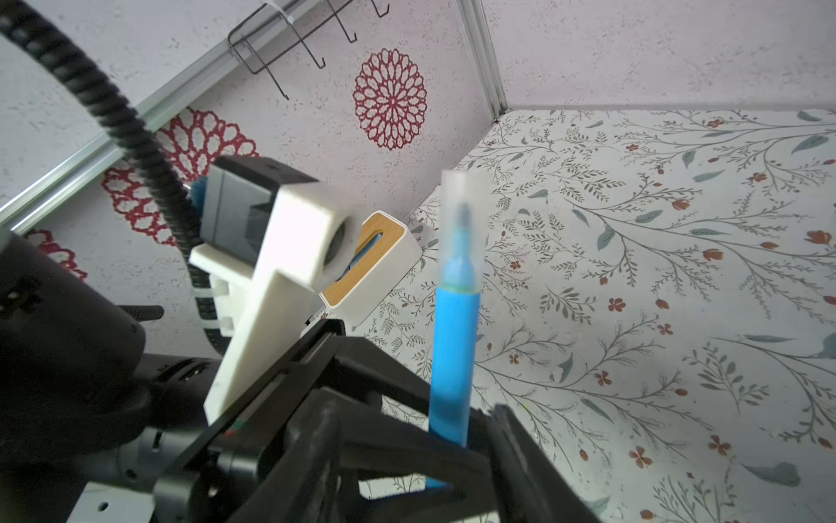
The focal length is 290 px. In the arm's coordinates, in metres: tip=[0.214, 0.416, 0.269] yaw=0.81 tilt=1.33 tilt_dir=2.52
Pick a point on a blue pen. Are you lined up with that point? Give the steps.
Blue pen: pixel (460, 249)
Going straight down, the gripper lands at: (436, 437)
Offset right in the picture: about 0.033 m
Offset up in the picture: about 0.032 m
Picture right, in the arm's axes = (cos(yaw), sin(yaw)) = (cos(0.81), sin(0.81)) = (0.689, 0.724)
Picture up, in the arm's axes = (-sin(yaw), cos(yaw)) = (-0.724, 0.689)
Move = offset right * picture right + offset up * picture up = 0.033 * (0.689, 0.724) + 0.032 * (-0.724, 0.689) = (0.000, 0.046) m
Target = tip + move = (0.214, 0.416) + (0.000, 0.046) = (0.214, 0.462) m
Distance to move = sqrt(0.000^2 + 0.046^2) = 0.046 m
Lined up (within 0.02 m)? 0.046 >= 0.02, so no
